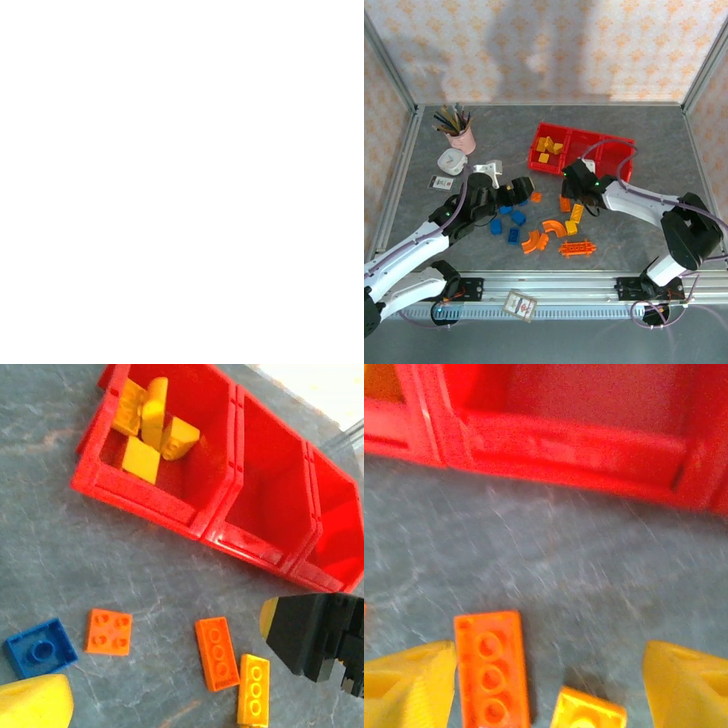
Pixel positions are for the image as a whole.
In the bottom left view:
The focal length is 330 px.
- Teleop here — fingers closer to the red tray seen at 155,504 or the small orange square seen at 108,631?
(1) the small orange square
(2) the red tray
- (1) the small orange square
